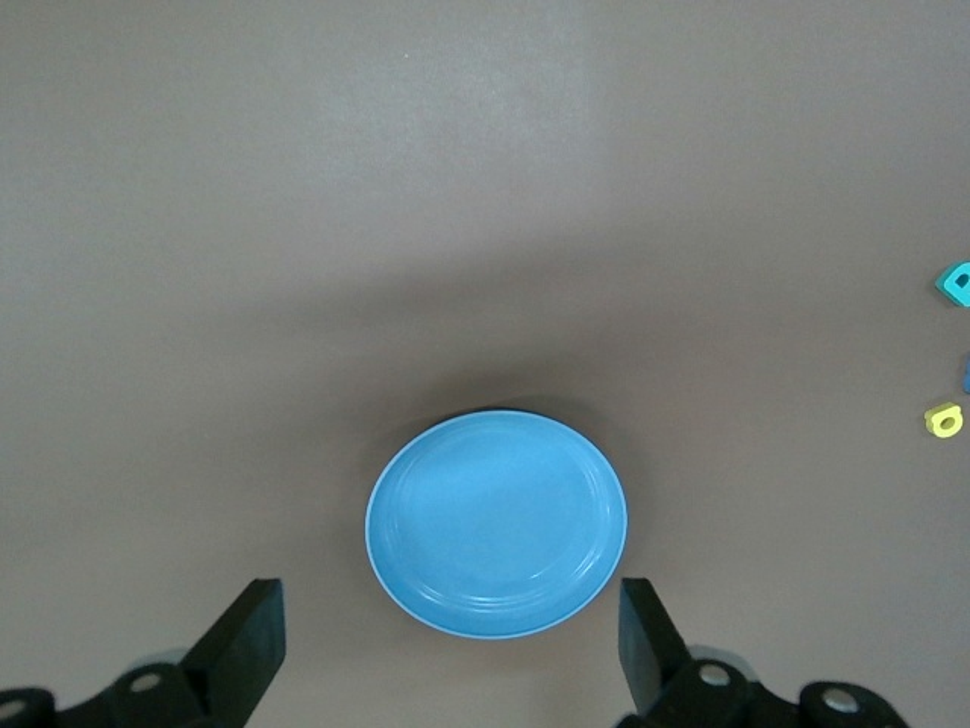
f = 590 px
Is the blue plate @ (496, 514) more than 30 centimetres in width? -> no
